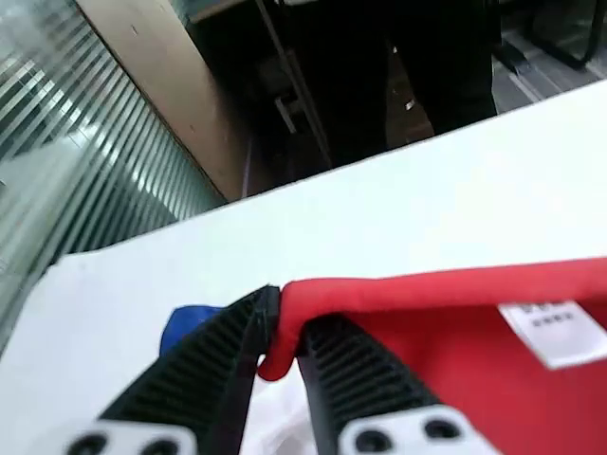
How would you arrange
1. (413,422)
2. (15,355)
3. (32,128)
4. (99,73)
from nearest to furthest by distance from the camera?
1. (413,422)
2. (15,355)
3. (32,128)
4. (99,73)

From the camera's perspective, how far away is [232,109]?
5.614 feet

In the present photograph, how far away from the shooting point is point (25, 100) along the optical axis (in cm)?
79.3

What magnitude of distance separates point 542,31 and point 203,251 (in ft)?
6.311

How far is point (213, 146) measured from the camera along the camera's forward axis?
1.479m

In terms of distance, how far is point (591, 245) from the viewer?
0.352m

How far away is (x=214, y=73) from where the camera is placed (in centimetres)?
162.4

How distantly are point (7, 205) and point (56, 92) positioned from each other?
11.16 inches

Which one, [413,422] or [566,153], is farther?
[566,153]

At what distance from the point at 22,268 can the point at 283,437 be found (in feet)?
1.879

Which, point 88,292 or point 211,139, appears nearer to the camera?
point 88,292

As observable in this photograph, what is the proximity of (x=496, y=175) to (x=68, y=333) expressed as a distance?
52.8cm

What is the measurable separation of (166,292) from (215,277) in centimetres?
6.8

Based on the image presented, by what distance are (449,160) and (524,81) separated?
56.35 inches

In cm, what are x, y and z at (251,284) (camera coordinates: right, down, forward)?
(-5.6, 6.2, 46.5)

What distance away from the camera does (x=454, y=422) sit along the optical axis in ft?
0.250

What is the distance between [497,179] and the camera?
436 millimetres

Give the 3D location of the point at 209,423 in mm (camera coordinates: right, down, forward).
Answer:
(-17, 36, 80)

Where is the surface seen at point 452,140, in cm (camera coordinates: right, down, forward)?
(17.4, -10.1, 50.0)

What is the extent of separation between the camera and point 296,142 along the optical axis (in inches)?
82.87

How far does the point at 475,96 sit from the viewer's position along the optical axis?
104.0cm

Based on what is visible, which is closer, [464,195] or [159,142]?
[464,195]

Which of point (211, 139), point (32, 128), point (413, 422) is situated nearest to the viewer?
point (413, 422)
